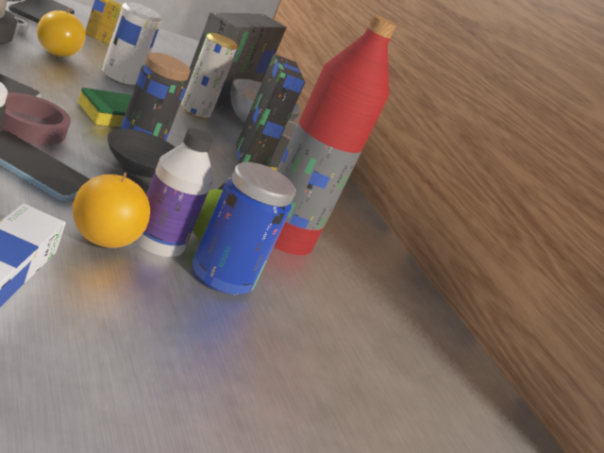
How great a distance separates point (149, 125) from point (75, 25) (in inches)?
11.41

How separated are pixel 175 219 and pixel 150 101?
0.273 meters

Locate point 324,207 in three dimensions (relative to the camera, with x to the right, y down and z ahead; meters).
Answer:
(0.028, -0.025, 0.983)

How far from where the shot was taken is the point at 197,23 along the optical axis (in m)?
3.944

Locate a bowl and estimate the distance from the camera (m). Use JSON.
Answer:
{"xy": [138, 150], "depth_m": 1.066}

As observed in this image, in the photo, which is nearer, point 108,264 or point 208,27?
point 108,264

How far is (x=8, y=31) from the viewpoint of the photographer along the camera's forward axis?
47.45 inches

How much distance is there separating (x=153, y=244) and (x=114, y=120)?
320 mm

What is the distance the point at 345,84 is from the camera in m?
0.909

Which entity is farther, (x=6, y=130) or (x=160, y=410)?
(x=6, y=130)

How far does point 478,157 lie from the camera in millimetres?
1074

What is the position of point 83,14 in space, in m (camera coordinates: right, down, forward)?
(-0.429, -0.416, 1.523)

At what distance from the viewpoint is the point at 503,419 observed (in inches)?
34.28

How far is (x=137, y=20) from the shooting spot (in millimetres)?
1230

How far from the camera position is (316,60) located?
1536 millimetres

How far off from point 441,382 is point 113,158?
20.15 inches

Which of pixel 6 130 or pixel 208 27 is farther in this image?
pixel 208 27

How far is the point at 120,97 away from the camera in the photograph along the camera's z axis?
45.50 inches
